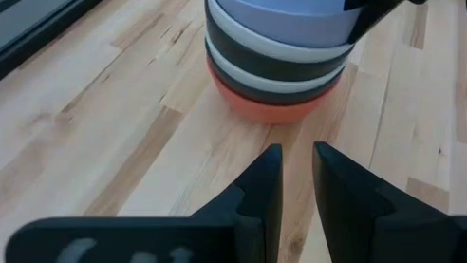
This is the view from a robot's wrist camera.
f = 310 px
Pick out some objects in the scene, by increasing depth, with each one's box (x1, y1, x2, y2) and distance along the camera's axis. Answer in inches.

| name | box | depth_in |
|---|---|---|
| white bowl | [206, 33, 346, 94] | 10.8 |
| dark gray bowl | [206, 44, 343, 105] | 11.3 |
| orange red bowl | [207, 58, 337, 124] | 12.1 |

